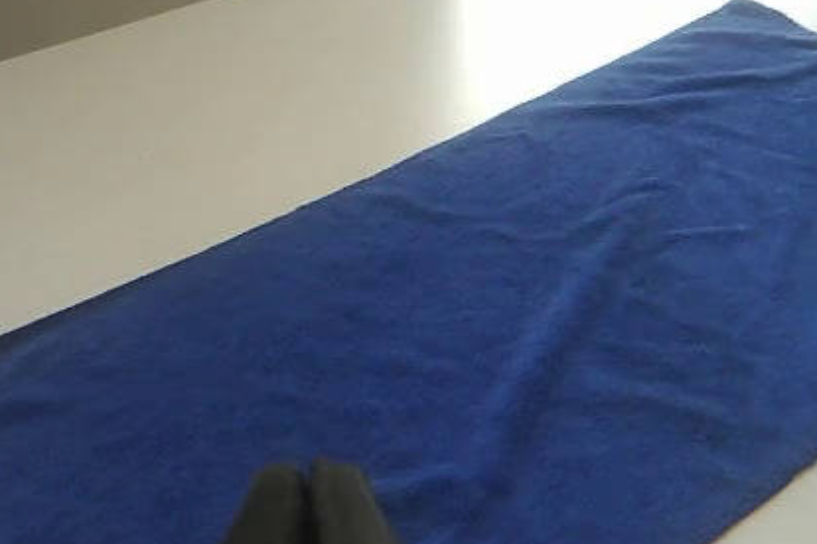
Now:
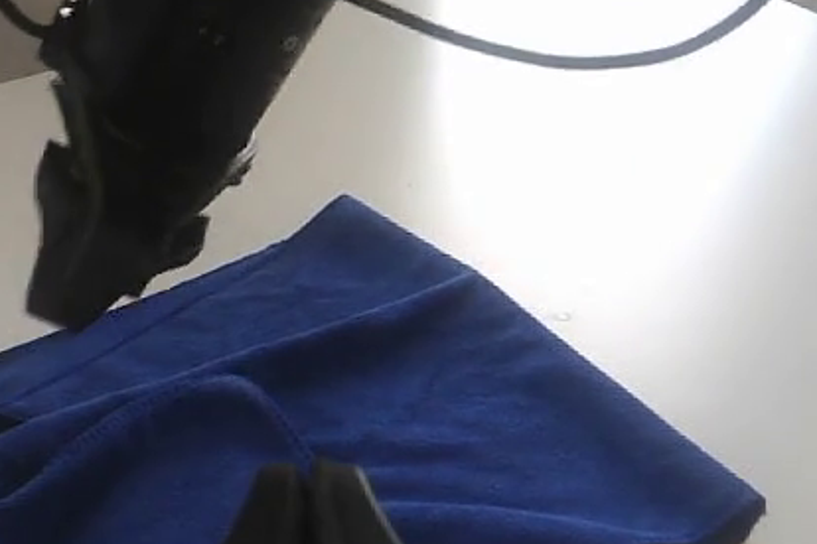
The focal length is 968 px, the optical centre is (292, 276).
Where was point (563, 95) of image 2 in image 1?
[591, 43]
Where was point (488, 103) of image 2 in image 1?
[514, 55]
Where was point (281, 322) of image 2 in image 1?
[311, 282]
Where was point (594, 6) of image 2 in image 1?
out of view
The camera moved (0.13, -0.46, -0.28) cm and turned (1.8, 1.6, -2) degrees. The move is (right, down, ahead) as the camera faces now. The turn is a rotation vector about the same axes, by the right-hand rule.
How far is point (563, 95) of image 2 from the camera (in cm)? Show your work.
Match in image 1: (591, 43)
Lens distortion: small
Without the rotation = (591, 43) rotated by (-1.8, -1.6, 2) degrees = (567, 87)
Parallax in y = 87 - 95 = -8 px, too small to triangulate
Depth by eye ≈ 70.2 cm
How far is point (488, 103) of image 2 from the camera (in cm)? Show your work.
Match in image 1: (514, 55)
Lens distortion: small
Without the rotation = (514, 55) rotated by (-1.8, -1.6, 2) degrees = (491, 95)
Parallax in y = 95 - 103 = -8 px, too small to triangulate
Depth by eye ≈ 69.5 cm
